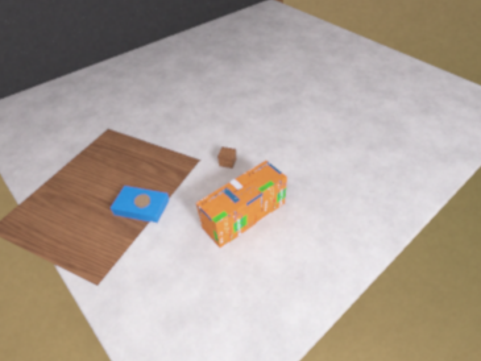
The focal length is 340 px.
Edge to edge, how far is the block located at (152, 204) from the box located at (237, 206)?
92 millimetres
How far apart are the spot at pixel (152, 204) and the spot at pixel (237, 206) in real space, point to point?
197 millimetres
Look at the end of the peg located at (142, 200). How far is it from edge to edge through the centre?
31 millimetres
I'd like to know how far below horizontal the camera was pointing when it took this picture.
47 degrees
